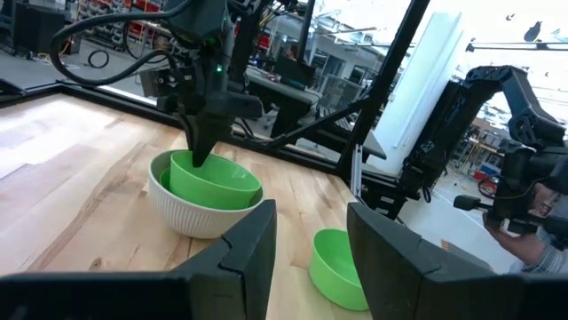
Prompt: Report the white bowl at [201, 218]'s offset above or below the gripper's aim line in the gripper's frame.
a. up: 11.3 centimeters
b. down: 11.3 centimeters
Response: b

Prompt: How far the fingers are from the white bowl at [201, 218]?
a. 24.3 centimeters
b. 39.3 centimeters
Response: a

